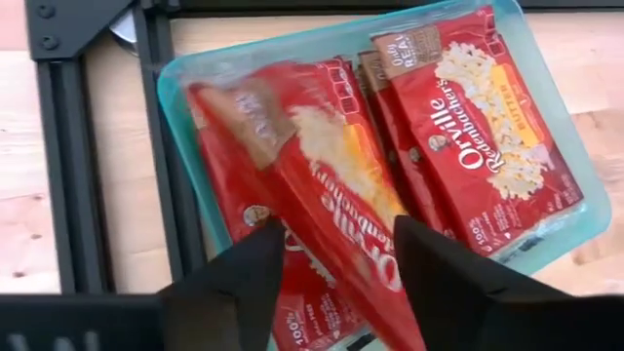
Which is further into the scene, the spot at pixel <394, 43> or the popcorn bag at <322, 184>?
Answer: the spot at pixel <394, 43>
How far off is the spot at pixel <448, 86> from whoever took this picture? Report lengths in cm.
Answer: 21.1 cm
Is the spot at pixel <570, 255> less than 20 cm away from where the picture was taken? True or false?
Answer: false
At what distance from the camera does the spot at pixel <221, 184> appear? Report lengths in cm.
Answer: 15.1 cm
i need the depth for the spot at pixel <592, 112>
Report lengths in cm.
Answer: 32.2 cm
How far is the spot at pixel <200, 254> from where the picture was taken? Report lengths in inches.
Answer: 7.5 in
